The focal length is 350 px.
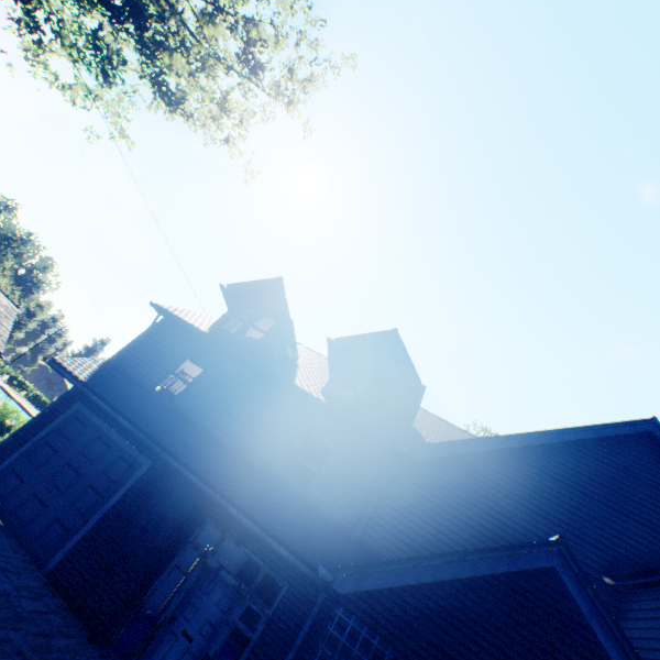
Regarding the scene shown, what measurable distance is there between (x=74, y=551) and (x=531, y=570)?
979cm

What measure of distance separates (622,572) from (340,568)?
20.4 feet

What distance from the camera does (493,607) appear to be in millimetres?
5590

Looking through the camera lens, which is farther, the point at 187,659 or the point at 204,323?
the point at 204,323

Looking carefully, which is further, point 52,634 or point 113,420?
point 113,420

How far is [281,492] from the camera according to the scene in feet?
29.4

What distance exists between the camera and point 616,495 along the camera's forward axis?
29.1 ft

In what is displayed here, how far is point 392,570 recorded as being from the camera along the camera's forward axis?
551 centimetres

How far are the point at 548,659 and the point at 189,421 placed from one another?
30.1ft

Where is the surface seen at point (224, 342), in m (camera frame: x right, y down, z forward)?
(-3.58, 0.45, 12.03)

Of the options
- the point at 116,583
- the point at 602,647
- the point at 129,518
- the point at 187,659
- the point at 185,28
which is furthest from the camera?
the point at 185,28

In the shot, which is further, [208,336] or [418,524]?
[208,336]

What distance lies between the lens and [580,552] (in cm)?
812

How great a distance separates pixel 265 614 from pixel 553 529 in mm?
6882

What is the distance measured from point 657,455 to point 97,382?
15.7 metres

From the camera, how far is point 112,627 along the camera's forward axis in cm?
752

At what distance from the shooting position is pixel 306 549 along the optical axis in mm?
7391

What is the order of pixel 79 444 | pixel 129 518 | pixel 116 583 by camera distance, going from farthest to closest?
1. pixel 79 444
2. pixel 129 518
3. pixel 116 583

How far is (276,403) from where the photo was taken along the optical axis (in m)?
10.8

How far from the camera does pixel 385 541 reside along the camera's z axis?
27.4 feet

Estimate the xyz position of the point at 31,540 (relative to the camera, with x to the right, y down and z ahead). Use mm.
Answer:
(-7212, 5098, 8640)

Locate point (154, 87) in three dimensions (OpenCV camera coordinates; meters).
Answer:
(-5.51, -7.60, 10.99)

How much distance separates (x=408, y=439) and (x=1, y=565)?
31.5 ft
